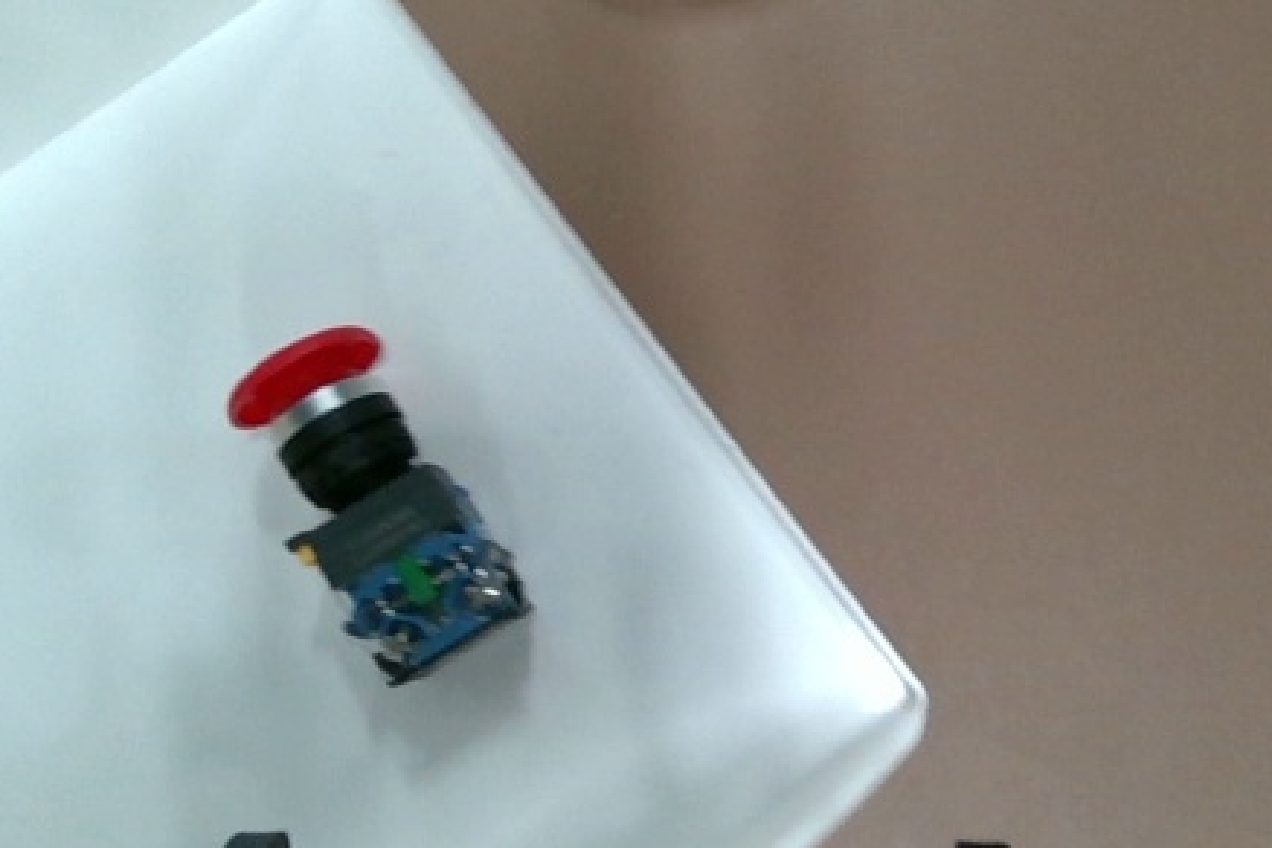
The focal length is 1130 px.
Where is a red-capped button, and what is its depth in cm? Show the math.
Pixel: (341, 352)
Edge pixels: (226, 412), (373, 334)
Apparent size = √((373 - 226)² + (412 - 334)²) = 166 px
Physical size ≈ 3.7 cm
Distance = focal length · physical size / apparent size = 1130 · 3.7 / 166 = 25.2 cm
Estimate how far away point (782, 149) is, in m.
0.43
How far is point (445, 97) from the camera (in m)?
0.29
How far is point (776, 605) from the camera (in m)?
0.27
